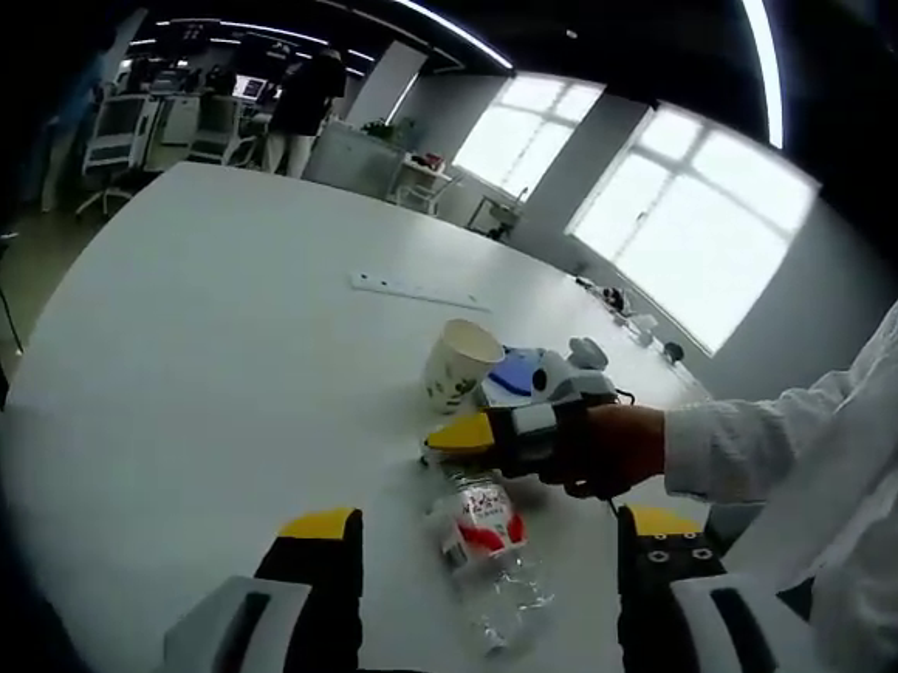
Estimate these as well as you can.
With the gripper opened to 10cm, will the paper cup at (454, 375) fit between the fingers?
yes
please estimate depth for the white power strip at (364, 282)
(Unit: cm)
It's about 45.4cm away.
How long is the paper cup at (454, 375) at its longest point? (Unit: cm)
9.1cm or so.
The plastic bottle at (477, 526) vs the white sleeve at (730, 449), which is nearer the lens?
Pretty sure it's the plastic bottle.
